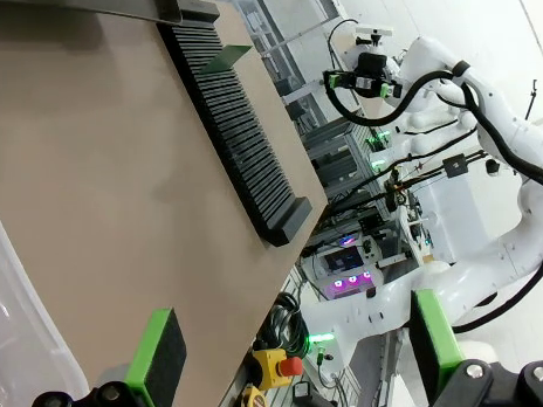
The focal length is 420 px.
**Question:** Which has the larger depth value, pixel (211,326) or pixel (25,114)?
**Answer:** That's pixel (211,326).

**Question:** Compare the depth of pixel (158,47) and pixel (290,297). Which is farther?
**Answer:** The farther one is pixel (290,297).

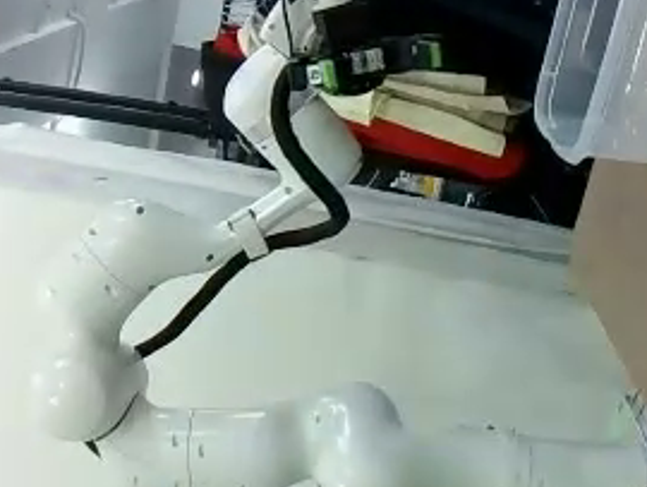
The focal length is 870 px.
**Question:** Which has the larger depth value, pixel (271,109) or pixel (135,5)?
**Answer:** That's pixel (135,5).

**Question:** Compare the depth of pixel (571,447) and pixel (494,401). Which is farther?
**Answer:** The farther one is pixel (494,401).

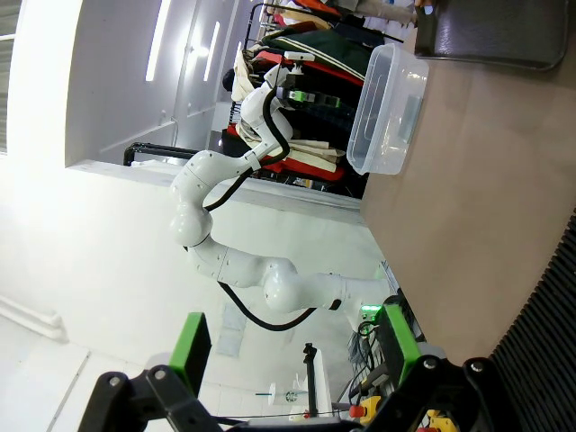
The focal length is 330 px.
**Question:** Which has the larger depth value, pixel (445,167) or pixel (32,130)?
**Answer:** That's pixel (32,130).

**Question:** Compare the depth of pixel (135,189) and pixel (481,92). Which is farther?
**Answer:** The farther one is pixel (135,189).

